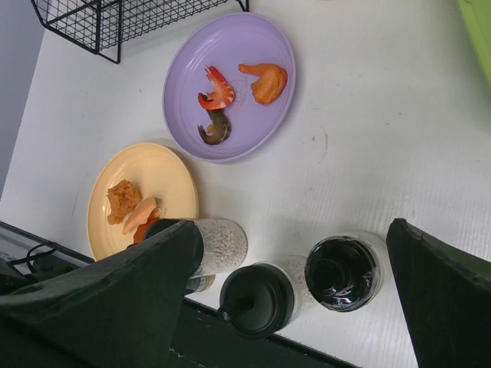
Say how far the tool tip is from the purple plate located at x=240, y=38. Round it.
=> It measures 15 in.
